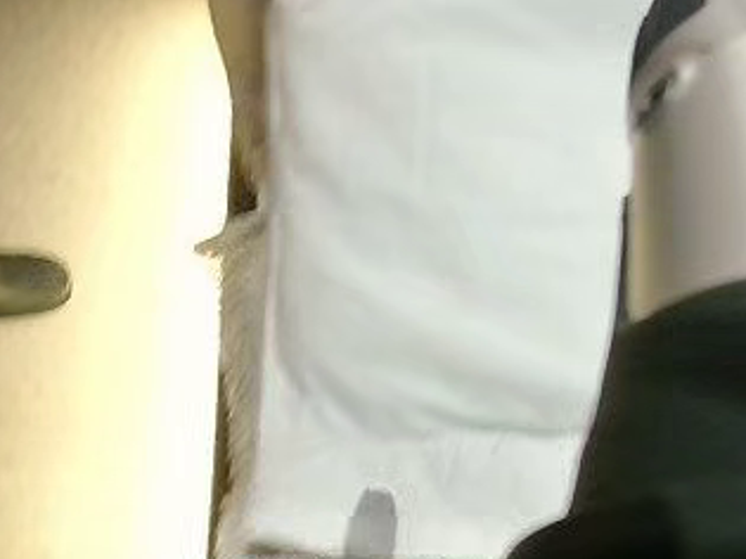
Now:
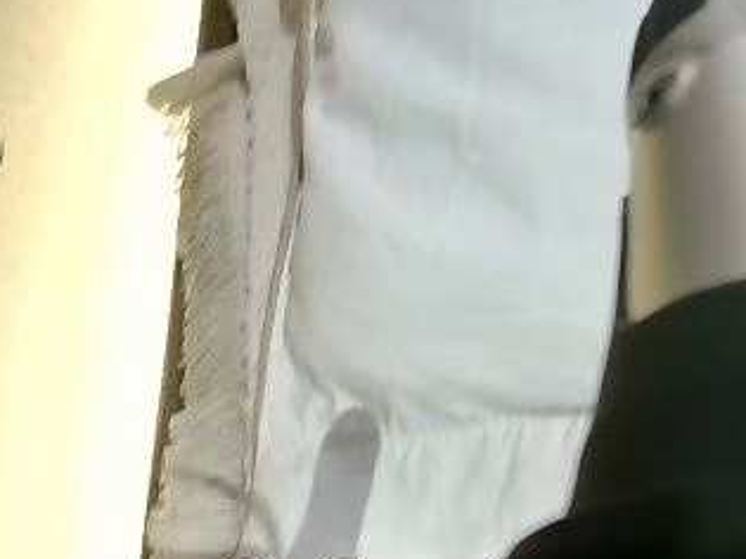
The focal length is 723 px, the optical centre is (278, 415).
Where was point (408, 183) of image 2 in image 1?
[374, 320]
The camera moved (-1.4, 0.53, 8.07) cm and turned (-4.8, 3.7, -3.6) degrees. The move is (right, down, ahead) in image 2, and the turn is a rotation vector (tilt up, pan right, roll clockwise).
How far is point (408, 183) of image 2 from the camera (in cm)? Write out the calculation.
Match in image 1: (374, 320)
Lens distortion: small
Without the rotation = (374, 320) rotated by (4.8, -3.7, 3.6) degrees = (336, 263)
Shift in y = 263 - 183 = 80 px
Pixels from centre = 263 - 415 = -152 px
Depth = (focal length · move down - pixels from centre · move ahead) / shift = (723 · 0.53 - (-152) · 8.07) / 80 = (383.19 - (-1226.64)) / 80 = 1609.83 / 80 = 20.1 cm
